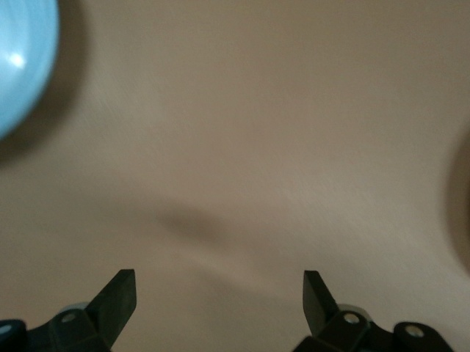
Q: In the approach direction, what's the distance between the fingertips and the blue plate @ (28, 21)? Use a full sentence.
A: Depth-wise, along the approach, the blue plate lies in front of the fingers by 4.6 cm.
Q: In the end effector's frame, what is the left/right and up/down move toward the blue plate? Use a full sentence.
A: For a straight-on approach to the blue plate, shift the end effector 13.4 cm to the left and 16.8 cm up.
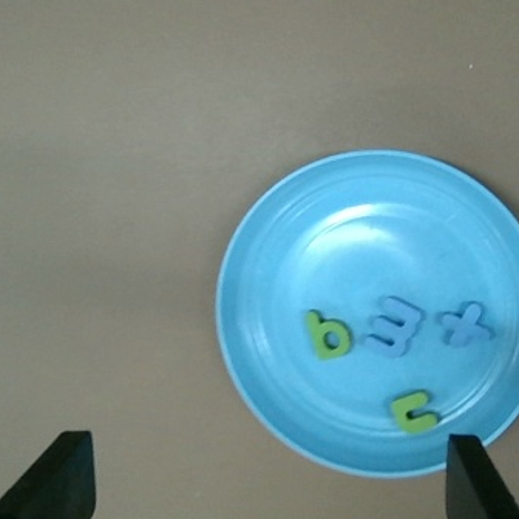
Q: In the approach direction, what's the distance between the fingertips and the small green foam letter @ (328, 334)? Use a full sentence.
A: Depth-wise, along the approach, the small green foam letter @ (328, 334) lies in front of the fingers by 22.1 cm.
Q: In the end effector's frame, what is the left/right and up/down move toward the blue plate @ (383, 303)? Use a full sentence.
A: For a straight-on approach to the blue plate, shift the end effector 5.7 cm to the right and 0.6 cm up.
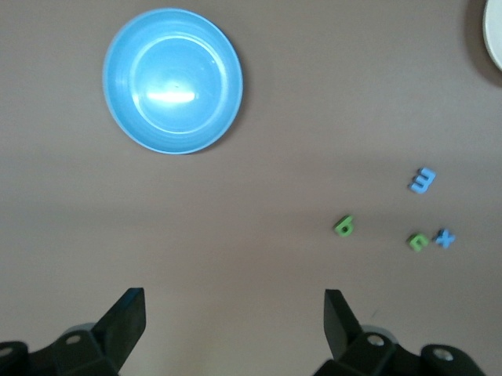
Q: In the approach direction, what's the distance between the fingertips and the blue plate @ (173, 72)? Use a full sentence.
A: Depth-wise, along the approach, the blue plate lies in front of the fingers by 30.3 cm.
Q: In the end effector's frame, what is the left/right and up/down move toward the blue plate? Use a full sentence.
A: For a straight-on approach to the blue plate, shift the end effector 10.8 cm to the left and 21.2 cm up.
